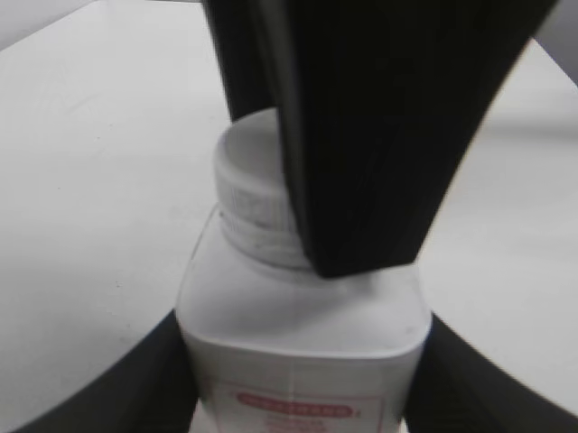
Question: Which is farther out, the surface at (182,239) or the bottle at pixel (303,342)? Return JSON.
Answer: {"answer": "surface at (182,239)"}

